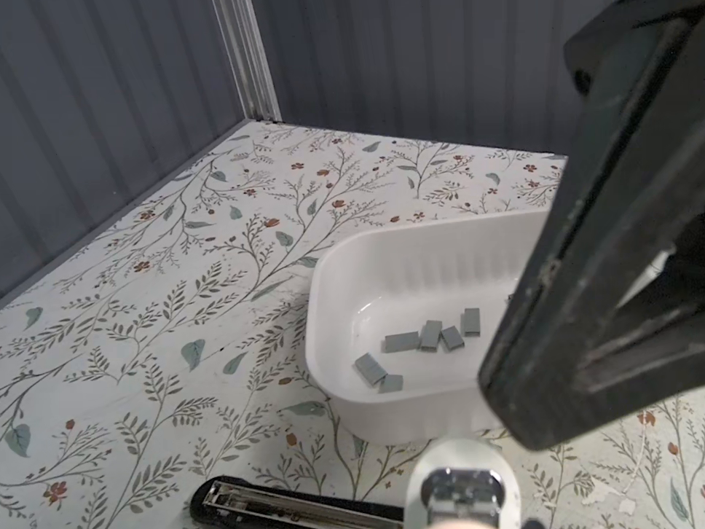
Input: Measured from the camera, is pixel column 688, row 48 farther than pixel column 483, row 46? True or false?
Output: false
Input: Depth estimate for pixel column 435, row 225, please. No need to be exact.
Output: 16 inches
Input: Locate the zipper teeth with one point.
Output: not visible
